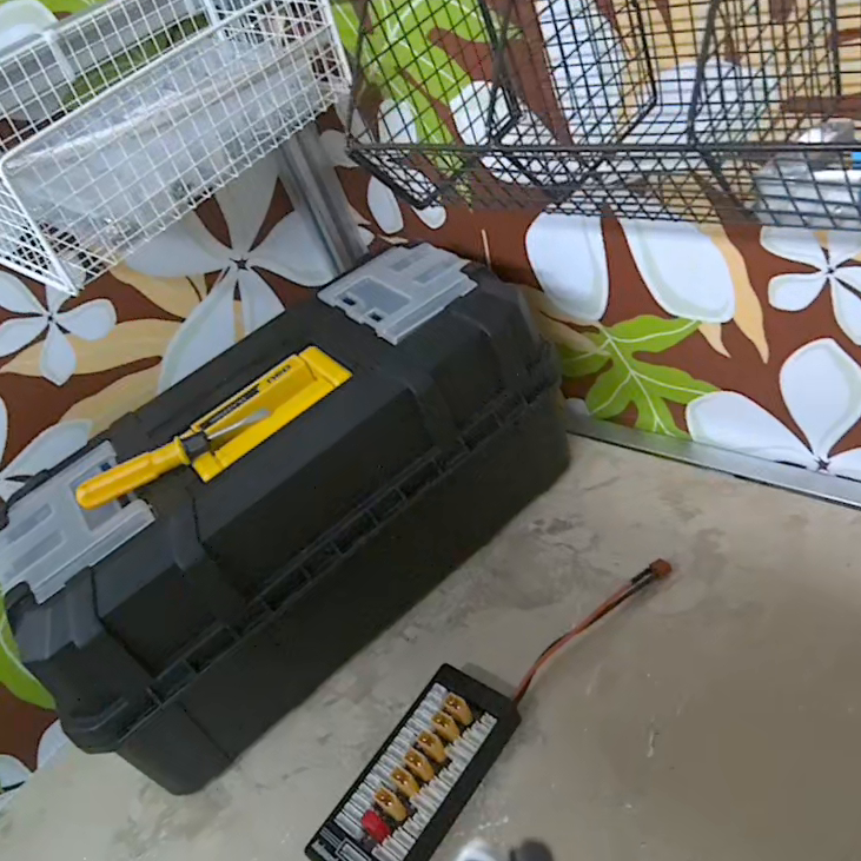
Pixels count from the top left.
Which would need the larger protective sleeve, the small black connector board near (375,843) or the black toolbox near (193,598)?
The black toolbox
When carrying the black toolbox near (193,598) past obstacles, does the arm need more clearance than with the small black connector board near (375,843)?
Yes
